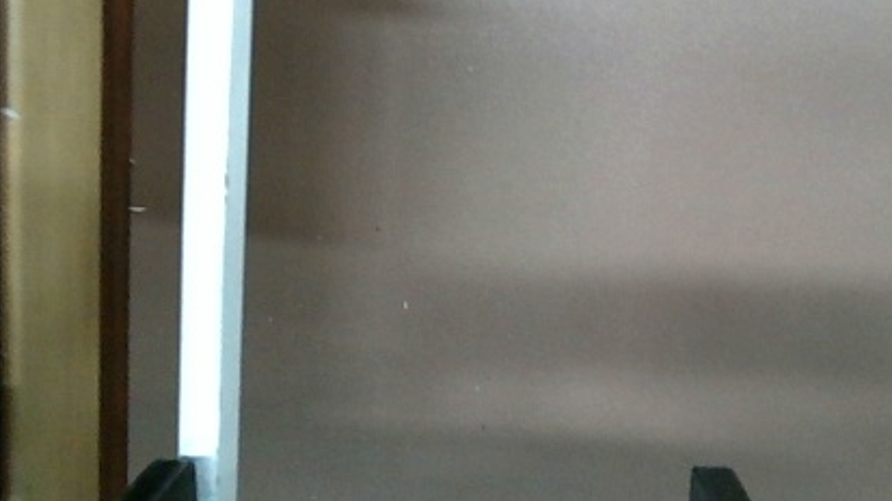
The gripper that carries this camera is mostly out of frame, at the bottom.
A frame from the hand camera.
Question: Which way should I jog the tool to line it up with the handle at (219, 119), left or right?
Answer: left

